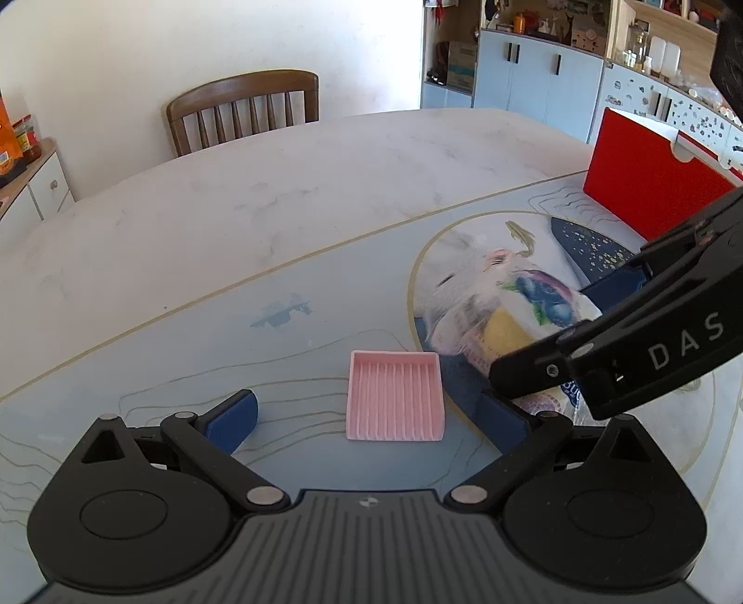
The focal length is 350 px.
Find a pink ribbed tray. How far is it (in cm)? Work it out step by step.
Location: (395, 393)
Opposite edges: (348, 395), (442, 397)
Apparent size = sqrt((442 - 348)**2 + (397 - 395)**2) = 94 px
Physical size ~ 4.2 cm
Depth = focal length * physical size / apparent size = 350 * 4.2 / 94 = 15.6 cm
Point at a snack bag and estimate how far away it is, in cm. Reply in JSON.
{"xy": [496, 307], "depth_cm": 13.0}
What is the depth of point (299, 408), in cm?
15.4
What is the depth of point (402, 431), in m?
0.143
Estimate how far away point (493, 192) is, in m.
0.304
